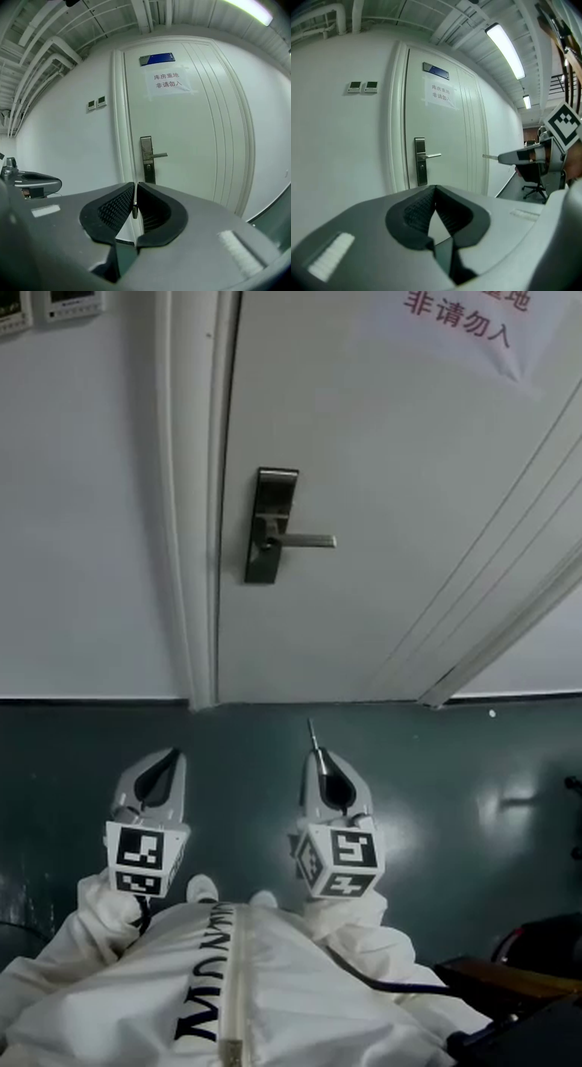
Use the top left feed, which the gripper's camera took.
- Please tell me the depth of the surface at 179,115 as seen from the camera.
[A] 27.7 centimeters [B] 15.0 centimeters [C] 8.1 centimeters [D] 51.4 centimeters
- [D] 51.4 centimeters
- How far do you reckon the surface at 148,138 is from the surface at 177,75?
[A] 165.1 centimeters [B] 50.8 centimeters [C] 75.2 centimeters [D] 111.4 centimeters
- [B] 50.8 centimeters
- Report the depth value at the surface at 148,138.
[A] 79.3 centimeters [B] 53.9 centimeters
- [B] 53.9 centimeters
- what depth is the surface at 104,117 at
[A] 59.5 centimeters [B] 13.3 centimeters [C] 28.2 centimeters [D] 6.3 centimeters
- [A] 59.5 centimeters
- I'd like the distance from the camera to the surface at 154,103.
[A] 27.3 centimeters [B] 53.4 centimeters [C] 14.0 centimeters [D] 104.4 centimeters
- [B] 53.4 centimeters
- Camera-to-surface at 177,75 range?
[A] 50.2 centimeters [B] 98.2 centimeters
- [A] 50.2 centimeters
